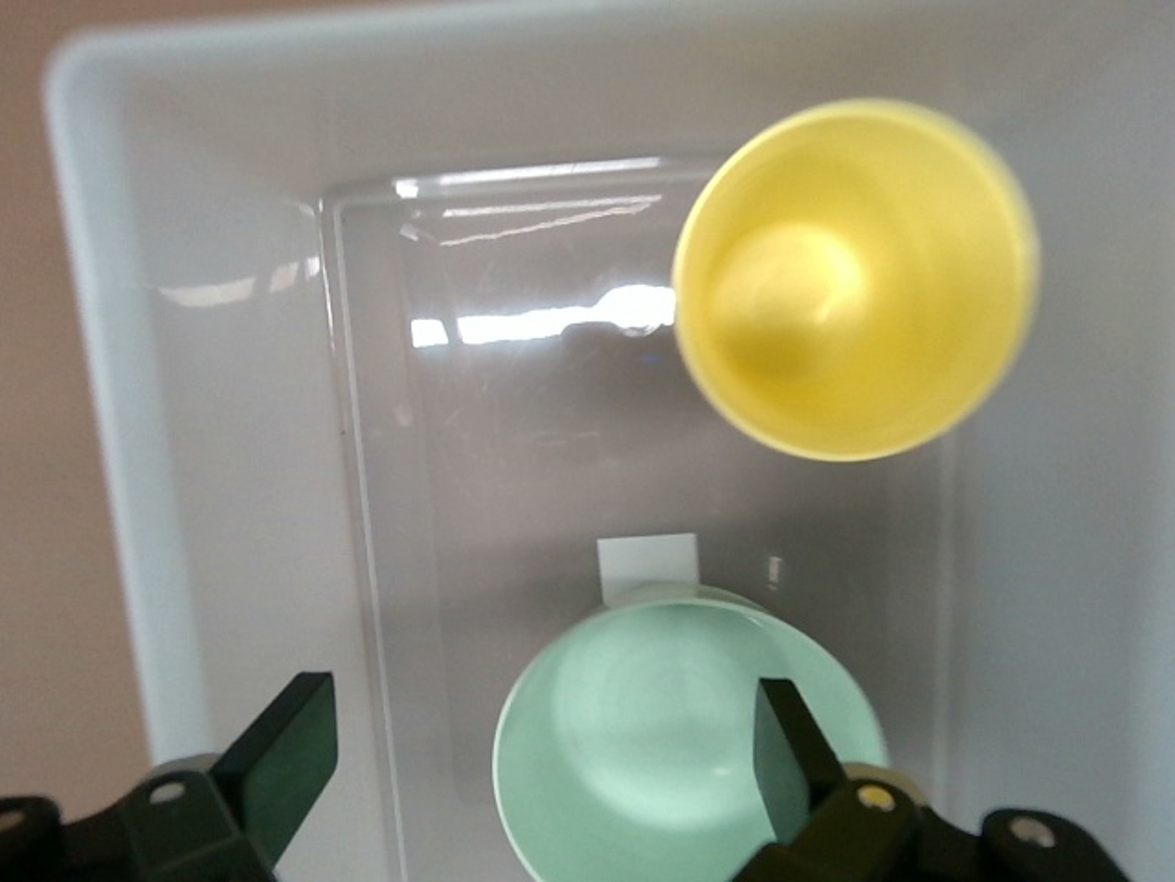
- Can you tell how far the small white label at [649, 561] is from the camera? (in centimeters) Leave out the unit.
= 25.8
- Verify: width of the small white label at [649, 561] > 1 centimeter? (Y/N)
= Y
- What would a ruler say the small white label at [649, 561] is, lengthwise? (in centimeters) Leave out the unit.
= 3.6
